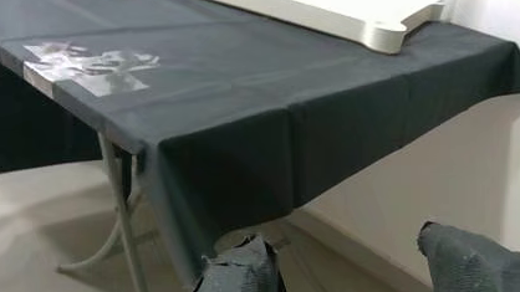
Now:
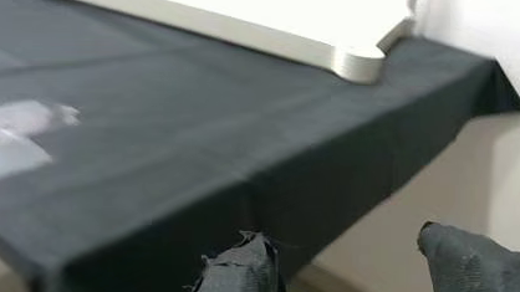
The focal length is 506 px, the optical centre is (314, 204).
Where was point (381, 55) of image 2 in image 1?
[404, 29]
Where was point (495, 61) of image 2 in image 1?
[514, 43]
